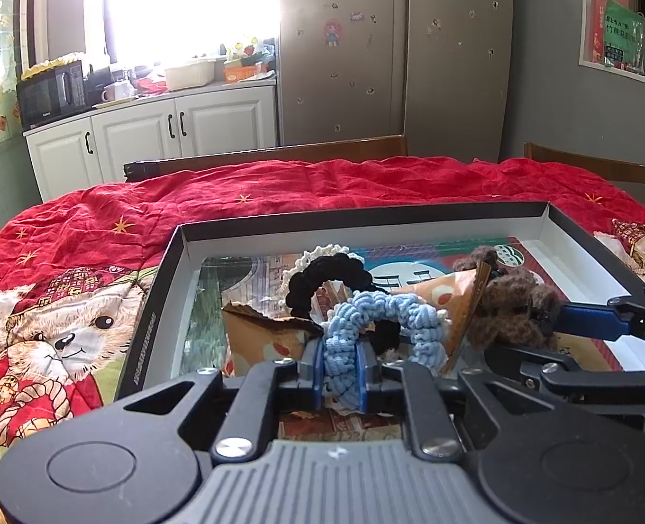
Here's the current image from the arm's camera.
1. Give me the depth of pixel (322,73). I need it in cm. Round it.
109cm.
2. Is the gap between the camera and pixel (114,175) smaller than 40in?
No.
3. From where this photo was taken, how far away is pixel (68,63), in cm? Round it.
114cm.
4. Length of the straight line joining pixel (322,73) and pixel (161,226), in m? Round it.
1.00m.
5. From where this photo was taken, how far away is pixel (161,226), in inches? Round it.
12in.
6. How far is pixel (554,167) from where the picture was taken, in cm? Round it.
46cm.
